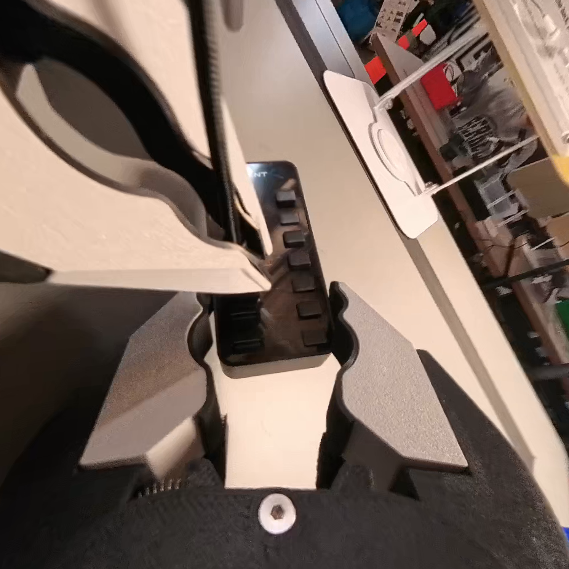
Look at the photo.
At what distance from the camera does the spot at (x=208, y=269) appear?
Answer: Around 0.080 metres
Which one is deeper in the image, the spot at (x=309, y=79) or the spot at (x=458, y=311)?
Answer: The spot at (x=458, y=311)
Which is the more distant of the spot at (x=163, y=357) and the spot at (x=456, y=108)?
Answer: The spot at (x=456, y=108)
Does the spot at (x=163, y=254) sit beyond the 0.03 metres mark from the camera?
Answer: Yes
